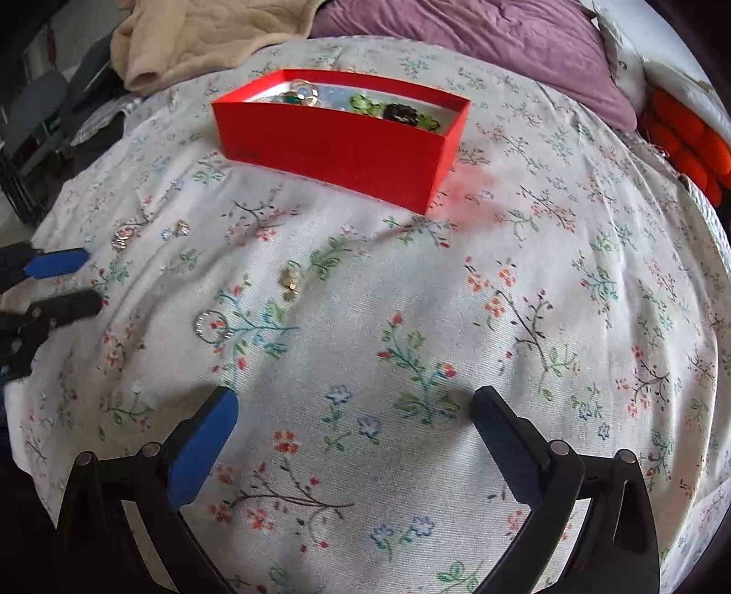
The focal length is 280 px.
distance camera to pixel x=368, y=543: 3.1 in
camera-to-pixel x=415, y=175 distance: 5.8 in
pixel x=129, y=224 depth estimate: 6.3 in
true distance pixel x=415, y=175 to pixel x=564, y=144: 10.3 in
